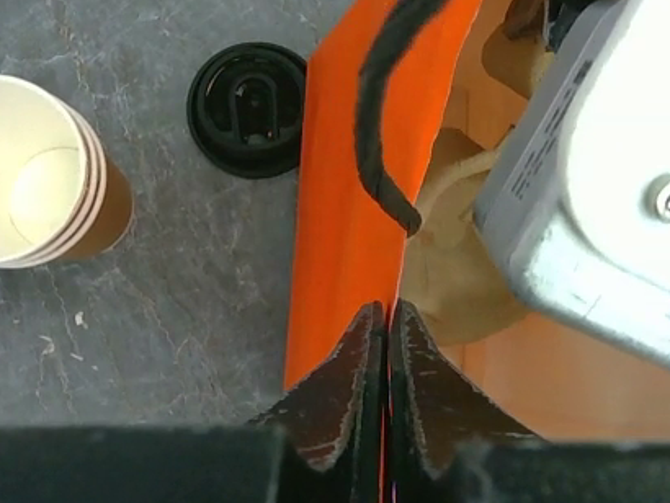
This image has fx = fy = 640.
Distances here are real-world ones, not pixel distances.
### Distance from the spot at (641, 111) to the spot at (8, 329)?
42.2 centimeters

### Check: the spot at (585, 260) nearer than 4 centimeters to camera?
no

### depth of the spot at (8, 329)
41.2 centimeters

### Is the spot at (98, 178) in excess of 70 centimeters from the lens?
no

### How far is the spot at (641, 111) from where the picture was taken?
6.6 centimeters

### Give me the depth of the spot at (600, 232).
7.1 centimeters

